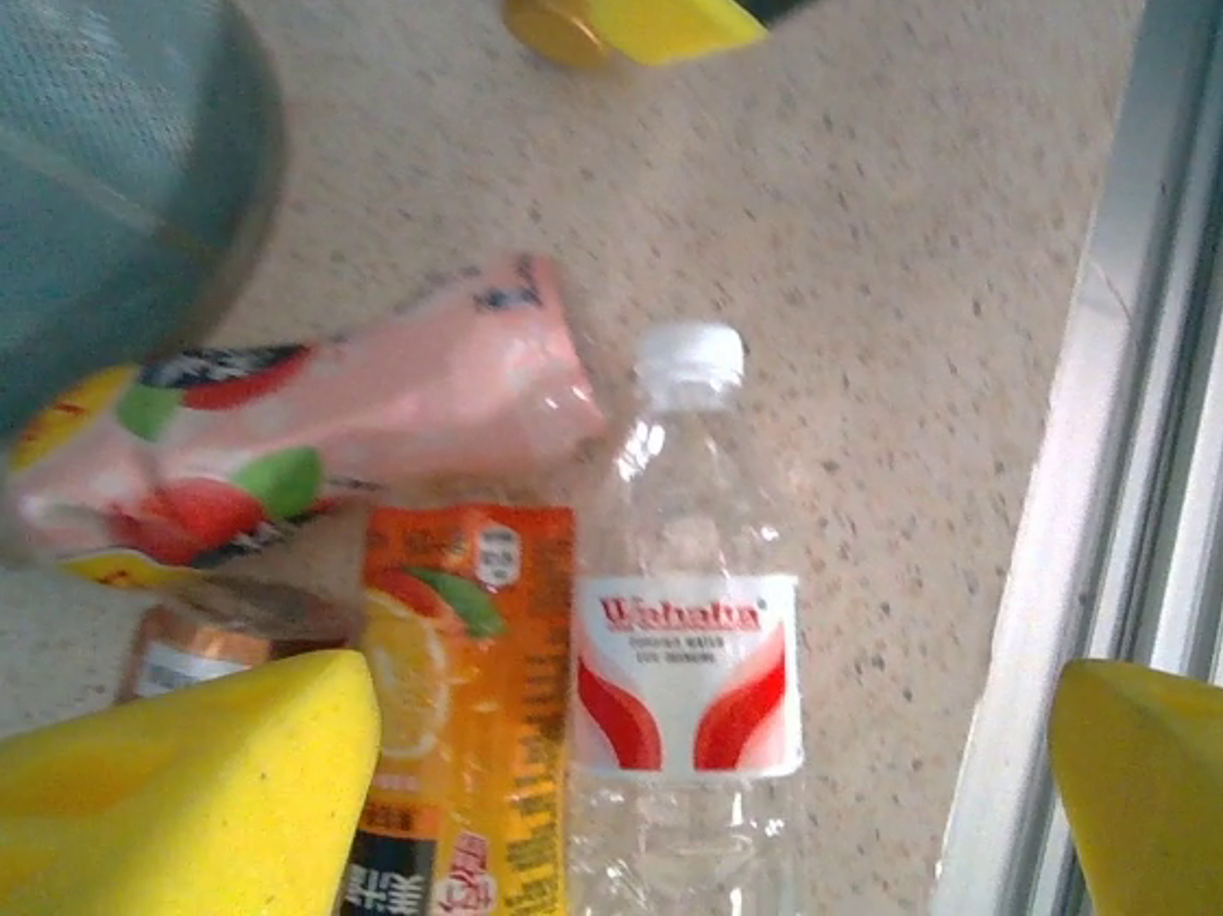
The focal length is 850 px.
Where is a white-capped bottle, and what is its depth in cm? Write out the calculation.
Pixel: (720, 653)
Edges: (574, 619), (794, 619)
Span in the image = 794 - 574 = 220 px
Physical span ≈ 5.6 cm
Depth = focal length · physical span / span in the image = 850 · 5.6 / 220 = 21.6 cm
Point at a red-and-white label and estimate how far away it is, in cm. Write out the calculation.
Pixel: (685, 692)
Edges: (574, 677), (796, 677)
Span in the image = 796 - 574 = 222 px
Physical span ≈ 5.6 cm
Depth = focal length · physical span / span in the image = 850 · 5.6 / 222 = 21.4 cm
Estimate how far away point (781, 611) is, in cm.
21.5
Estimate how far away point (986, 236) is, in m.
0.29
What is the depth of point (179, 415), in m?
0.23
